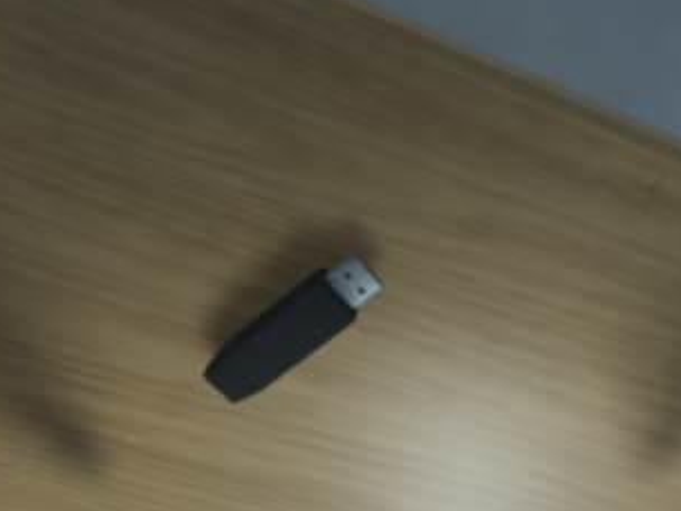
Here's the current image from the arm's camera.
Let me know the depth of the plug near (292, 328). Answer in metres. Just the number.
0.13
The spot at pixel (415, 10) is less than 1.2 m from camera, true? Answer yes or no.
Yes.
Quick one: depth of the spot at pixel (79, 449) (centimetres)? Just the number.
15
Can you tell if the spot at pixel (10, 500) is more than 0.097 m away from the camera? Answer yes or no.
Yes.
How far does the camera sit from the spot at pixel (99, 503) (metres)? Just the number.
0.16
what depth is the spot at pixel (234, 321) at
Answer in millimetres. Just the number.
137
